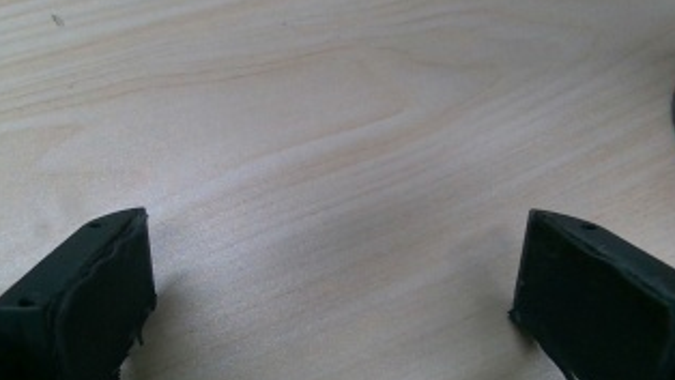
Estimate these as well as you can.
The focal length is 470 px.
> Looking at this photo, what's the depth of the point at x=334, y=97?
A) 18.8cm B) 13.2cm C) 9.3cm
B
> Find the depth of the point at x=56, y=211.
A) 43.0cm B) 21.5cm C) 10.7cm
C
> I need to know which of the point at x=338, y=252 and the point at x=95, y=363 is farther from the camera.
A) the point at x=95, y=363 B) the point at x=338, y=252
B
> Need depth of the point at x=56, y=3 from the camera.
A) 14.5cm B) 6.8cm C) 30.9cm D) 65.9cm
A
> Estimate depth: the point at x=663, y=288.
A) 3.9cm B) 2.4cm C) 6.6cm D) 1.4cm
C
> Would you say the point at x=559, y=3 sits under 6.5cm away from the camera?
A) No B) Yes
A
